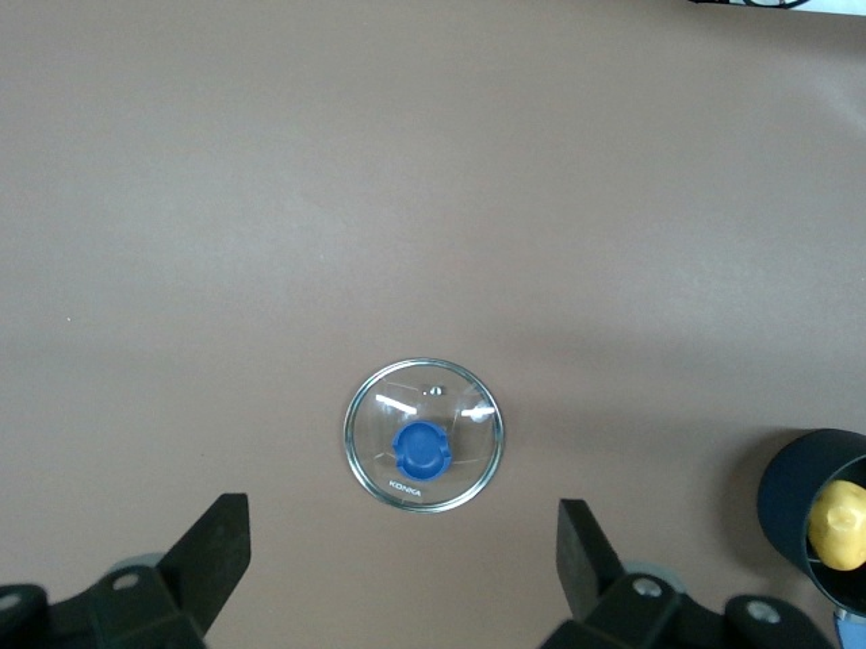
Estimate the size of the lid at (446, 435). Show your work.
Physical size ≈ 17.1 cm
Opposite edges: (345, 435), (502, 435)
Size in the image = 502 − 345 = 157 px
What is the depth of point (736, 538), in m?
0.581
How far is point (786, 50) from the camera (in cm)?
53.7
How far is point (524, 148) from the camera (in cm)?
54.6
